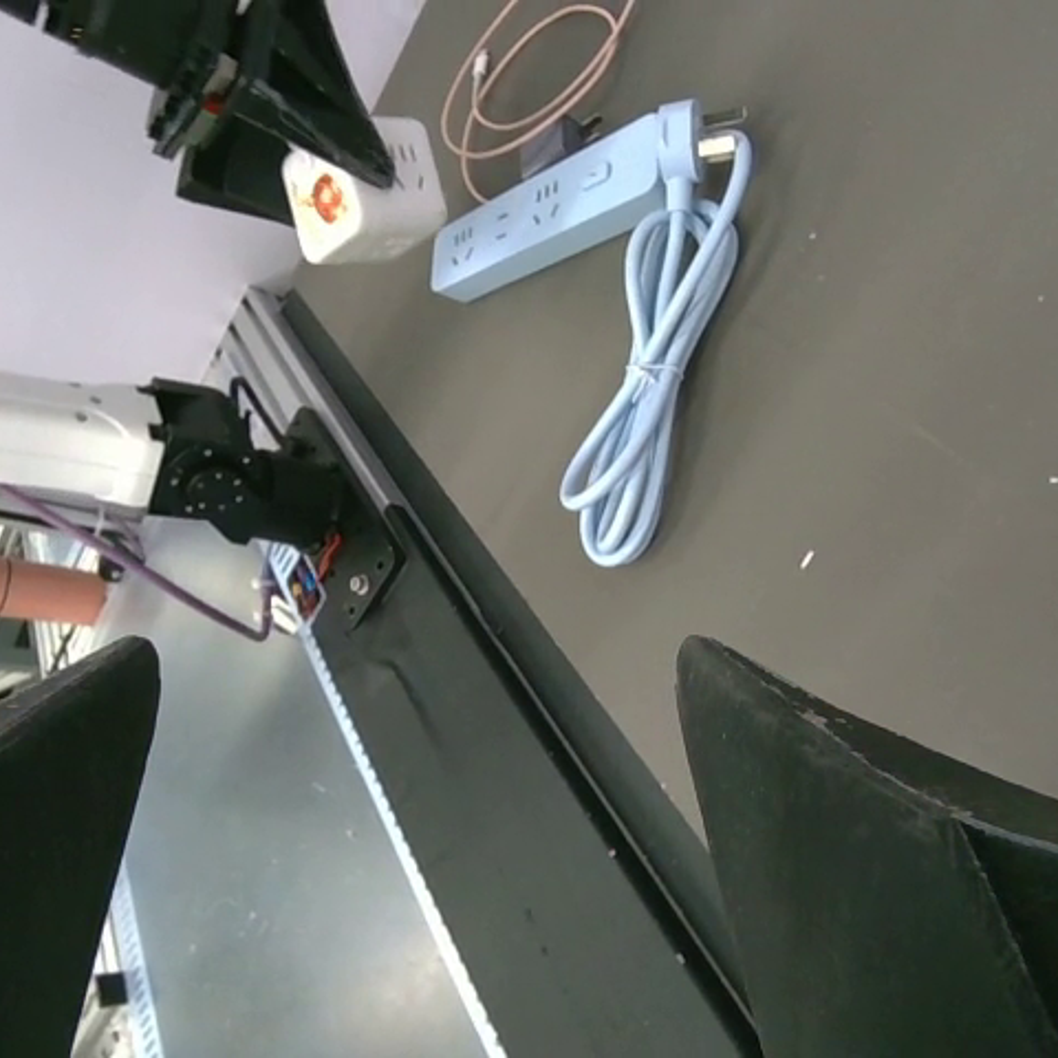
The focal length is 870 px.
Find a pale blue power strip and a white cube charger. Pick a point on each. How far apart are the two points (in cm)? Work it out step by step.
Pale blue power strip: at (594, 197), depth ≈ 44.5 cm
White cube charger: at (353, 221), depth ≈ 41.0 cm
Gap in the image plane ≈ 12.4 cm
Depth gap = 44.5 − 41.0 = 3.5 cm
Distance = √(gap in the image plane² + depth gap²) = √(12.4² + 3.5²) = 12.9 cm
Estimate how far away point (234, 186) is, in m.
0.433
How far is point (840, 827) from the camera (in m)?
0.091
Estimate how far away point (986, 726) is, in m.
0.291
